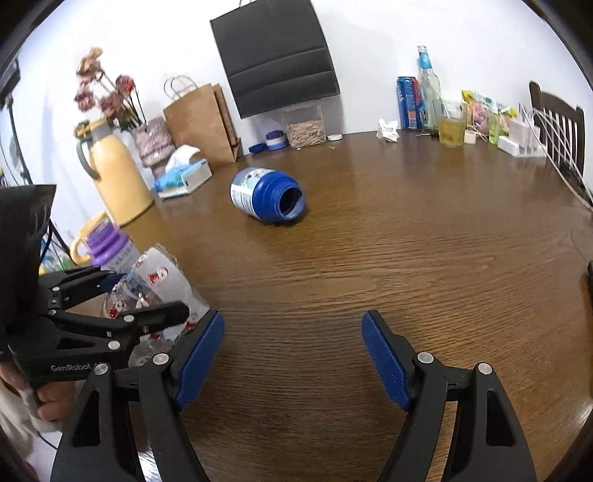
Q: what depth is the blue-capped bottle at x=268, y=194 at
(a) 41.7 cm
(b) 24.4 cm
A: (b)
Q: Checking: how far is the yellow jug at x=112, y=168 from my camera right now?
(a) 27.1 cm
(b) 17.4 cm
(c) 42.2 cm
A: (c)
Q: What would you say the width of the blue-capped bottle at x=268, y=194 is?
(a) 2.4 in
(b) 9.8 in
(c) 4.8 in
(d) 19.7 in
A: (a)
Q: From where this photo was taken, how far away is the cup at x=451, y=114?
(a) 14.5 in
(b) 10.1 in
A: (a)
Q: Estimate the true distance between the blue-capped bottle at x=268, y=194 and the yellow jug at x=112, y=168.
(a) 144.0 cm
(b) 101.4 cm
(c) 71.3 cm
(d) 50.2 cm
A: (d)
